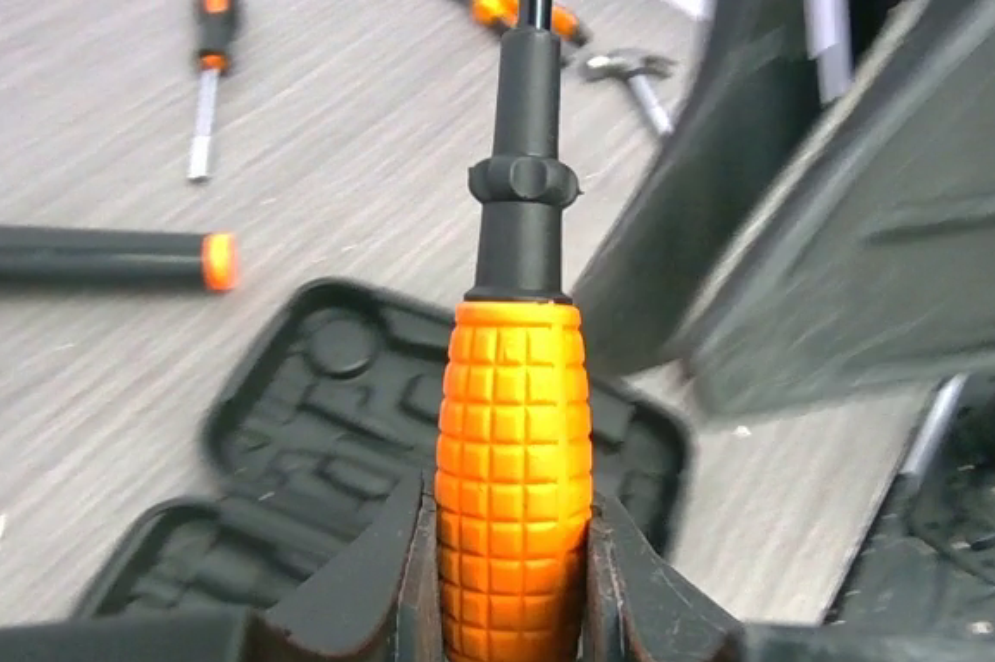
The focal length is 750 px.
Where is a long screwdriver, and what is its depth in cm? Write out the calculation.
Position in the image: (514, 452)
Edge pixels: (450, 345), (581, 345)
Span in pixels = 581 − 450 = 131 px
Real span ≈ 2.1 cm
Depth = focal length × real span / span in pixels = 750 × 2.1 / 131 = 12.0 cm
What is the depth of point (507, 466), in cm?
11.5
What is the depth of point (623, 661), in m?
0.078
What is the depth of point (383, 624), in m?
0.078
